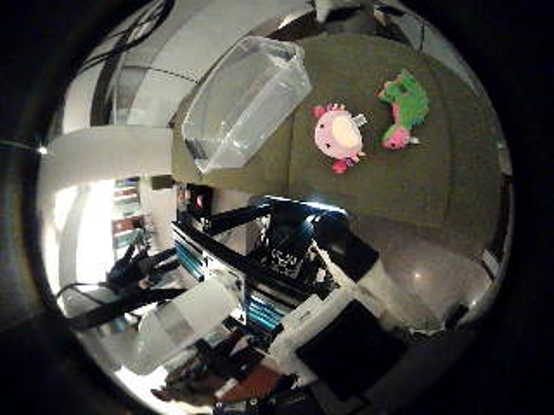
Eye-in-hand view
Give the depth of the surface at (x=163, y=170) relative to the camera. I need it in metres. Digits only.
1.17

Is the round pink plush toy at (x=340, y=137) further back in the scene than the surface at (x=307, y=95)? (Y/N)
N

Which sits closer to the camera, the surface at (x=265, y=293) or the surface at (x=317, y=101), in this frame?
surface at (x=265, y=293)

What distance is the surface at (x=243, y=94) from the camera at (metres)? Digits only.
0.46

